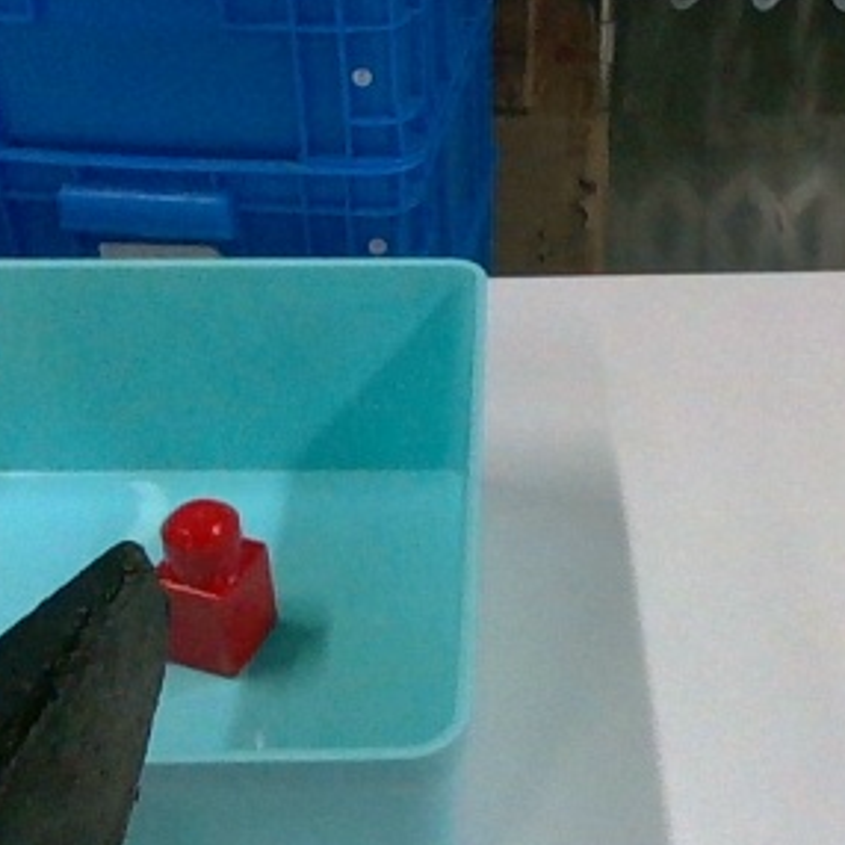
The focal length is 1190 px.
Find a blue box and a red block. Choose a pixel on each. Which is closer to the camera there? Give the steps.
Blue box: pixel (432, 441), depth ≈ 49.8 cm
Red block: pixel (211, 586), depth ≈ 39.2 cm
Compare the depths: 39.2 < 49.8
Closer to the camera: red block
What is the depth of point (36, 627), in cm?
8.5
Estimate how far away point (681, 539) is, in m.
0.481
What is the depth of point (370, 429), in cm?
49.5
